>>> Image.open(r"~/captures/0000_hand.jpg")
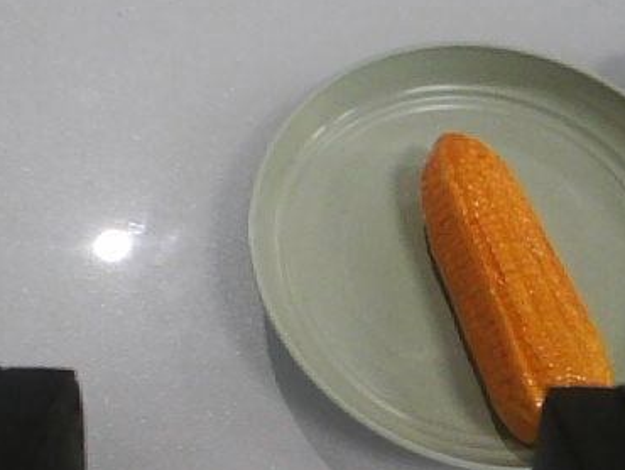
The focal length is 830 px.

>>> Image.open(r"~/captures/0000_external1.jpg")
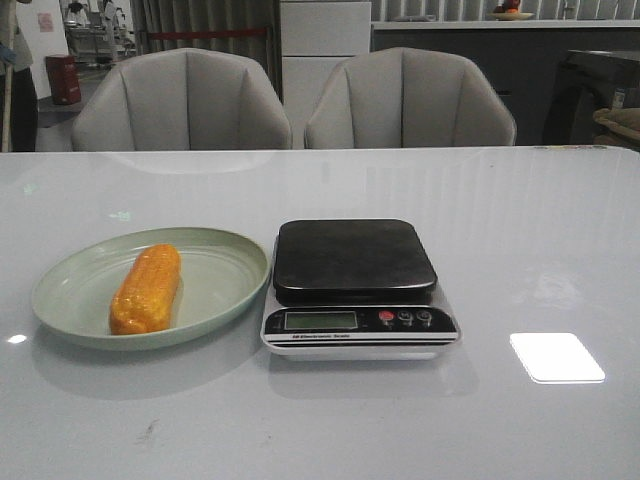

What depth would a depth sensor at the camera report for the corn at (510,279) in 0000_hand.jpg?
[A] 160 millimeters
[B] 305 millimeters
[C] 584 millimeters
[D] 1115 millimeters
[B]
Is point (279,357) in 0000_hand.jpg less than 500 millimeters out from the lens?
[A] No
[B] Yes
[B]
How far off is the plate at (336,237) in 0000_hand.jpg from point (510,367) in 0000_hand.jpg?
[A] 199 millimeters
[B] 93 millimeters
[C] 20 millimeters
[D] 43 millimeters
[B]
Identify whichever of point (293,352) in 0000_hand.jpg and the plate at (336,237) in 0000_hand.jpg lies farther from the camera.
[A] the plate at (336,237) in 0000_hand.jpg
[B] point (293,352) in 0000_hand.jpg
[A]
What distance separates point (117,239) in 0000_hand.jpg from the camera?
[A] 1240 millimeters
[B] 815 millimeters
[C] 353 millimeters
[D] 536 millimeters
[C]
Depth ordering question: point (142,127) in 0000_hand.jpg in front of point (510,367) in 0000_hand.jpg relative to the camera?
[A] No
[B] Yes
[A]
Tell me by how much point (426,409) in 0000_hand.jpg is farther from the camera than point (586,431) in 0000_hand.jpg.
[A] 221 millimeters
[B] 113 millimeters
[A]
